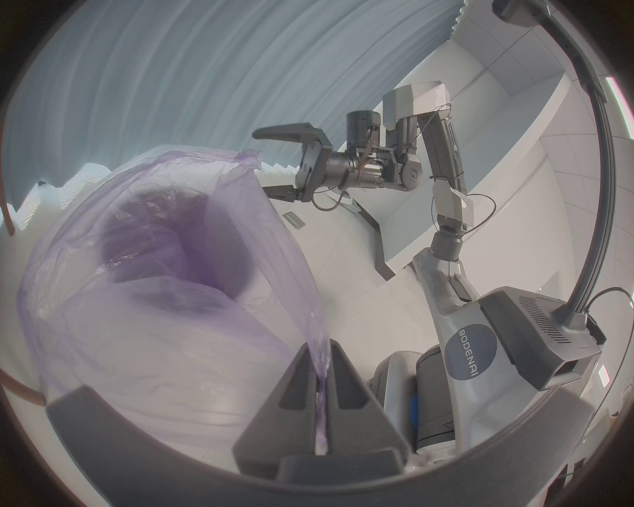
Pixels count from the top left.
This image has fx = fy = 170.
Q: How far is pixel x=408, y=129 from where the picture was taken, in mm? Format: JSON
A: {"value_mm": 245}
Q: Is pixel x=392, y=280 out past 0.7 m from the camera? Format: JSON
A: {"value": true}
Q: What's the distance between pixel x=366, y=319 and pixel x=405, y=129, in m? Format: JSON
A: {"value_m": 0.731}
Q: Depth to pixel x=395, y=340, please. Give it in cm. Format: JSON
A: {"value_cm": 76.1}
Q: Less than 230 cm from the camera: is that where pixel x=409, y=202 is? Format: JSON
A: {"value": true}
